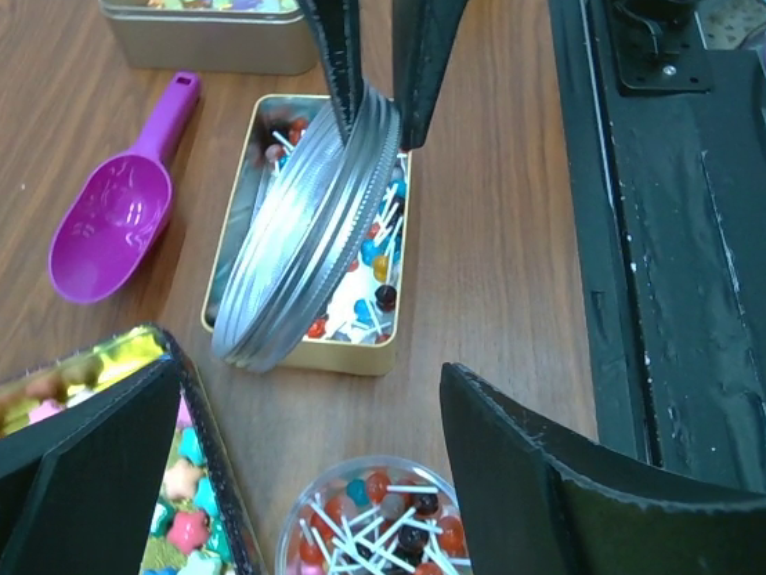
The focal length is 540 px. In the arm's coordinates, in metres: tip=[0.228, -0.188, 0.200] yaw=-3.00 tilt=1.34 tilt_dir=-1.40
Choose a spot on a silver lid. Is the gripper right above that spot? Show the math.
Silver lid: at (340, 178)
Going straight down, the gripper lands at: (309, 376)
Error right in the picture ~ 0.013 m
Error up in the picture ~ 0.034 m
Picture right, in the arm's axes = (cos(yaw), sin(yaw)) = (cos(-3.00), sin(-3.00)) = (-0.990, -0.141)
Picture up, in the arm's axes = (-sin(yaw), cos(yaw)) = (0.141, -0.990)
Move = error right * picture right + error up * picture up = 0.013 * (-0.990, -0.141) + 0.034 * (0.141, -0.990) = (-0.008, -0.035) m
Goal = tip + move = (0.228, -0.188) + (-0.008, -0.035) = (0.220, -0.223) m
Distance to move = sqrt((-0.008)**2 + (-0.035)**2) = 0.036 m
Lined up (within 0.02 m)? 0.036 >= 0.02, so no
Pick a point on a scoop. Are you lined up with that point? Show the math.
Scoop: at (119, 213)
Going straight down, the gripper lands at: (309, 376)
Error right in the picture ~ -0.169 m
Error up in the picture ~ 0.186 m
Picture right, in the arm's axes = (cos(yaw), sin(yaw)) = (cos(-3.00), sin(-3.00)) = (-0.990, -0.141)
Picture up, in the arm's axes = (-sin(yaw), cos(yaw)) = (0.141, -0.990)
Move = error right * picture right + error up * picture up = -0.169 * (-0.990, -0.141) + 0.186 * (0.141, -0.990) = (0.194, -0.160) m
Goal = tip + move = (0.228, -0.188) + (0.194, -0.160) = (0.422, -0.348) m
Distance to move = sqrt(0.194**2 + (-0.160)**2) = 0.251 m
Lined up (within 0.02 m)? 0.251 >= 0.02, so no
